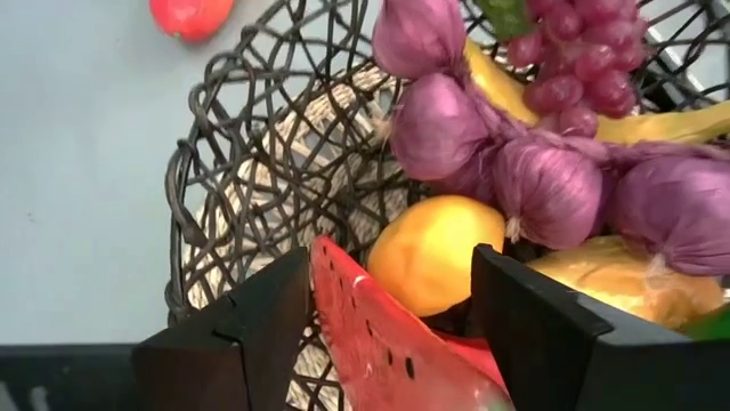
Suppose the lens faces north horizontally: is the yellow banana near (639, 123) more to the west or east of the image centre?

East.

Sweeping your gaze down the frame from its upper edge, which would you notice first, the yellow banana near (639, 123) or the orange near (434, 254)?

The yellow banana.

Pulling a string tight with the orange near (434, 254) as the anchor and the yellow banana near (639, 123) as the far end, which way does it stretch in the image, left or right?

Right.

